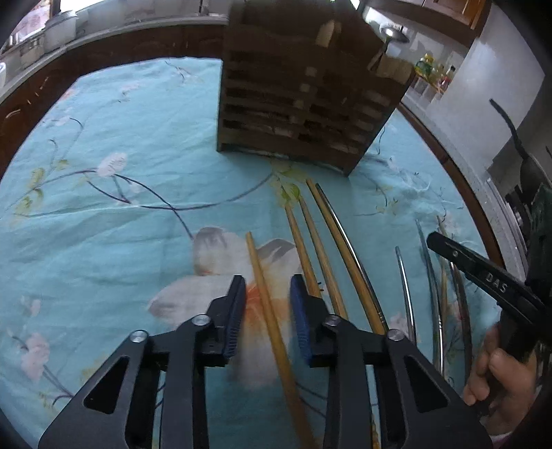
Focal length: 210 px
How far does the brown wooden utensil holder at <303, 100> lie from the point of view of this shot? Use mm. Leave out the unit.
143

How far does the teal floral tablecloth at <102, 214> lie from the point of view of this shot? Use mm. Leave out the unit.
127

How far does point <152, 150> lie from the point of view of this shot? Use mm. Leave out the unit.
169

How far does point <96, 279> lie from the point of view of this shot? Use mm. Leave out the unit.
103

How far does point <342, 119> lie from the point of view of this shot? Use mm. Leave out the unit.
156

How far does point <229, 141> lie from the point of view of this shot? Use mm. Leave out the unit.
179

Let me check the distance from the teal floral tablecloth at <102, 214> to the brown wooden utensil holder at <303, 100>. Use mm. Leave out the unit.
178

